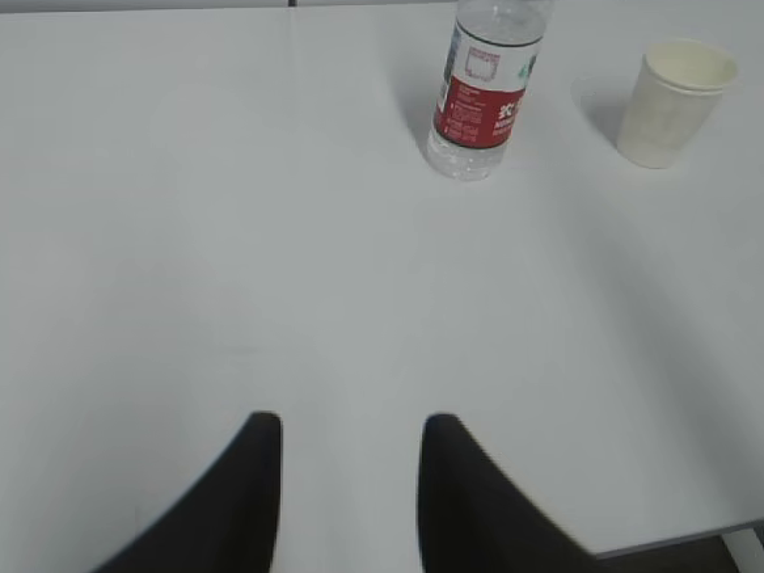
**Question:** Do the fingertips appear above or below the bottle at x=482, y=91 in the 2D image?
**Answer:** below

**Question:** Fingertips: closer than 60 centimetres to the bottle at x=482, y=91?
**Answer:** yes

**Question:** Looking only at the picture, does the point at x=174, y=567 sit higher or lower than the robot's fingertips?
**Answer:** lower

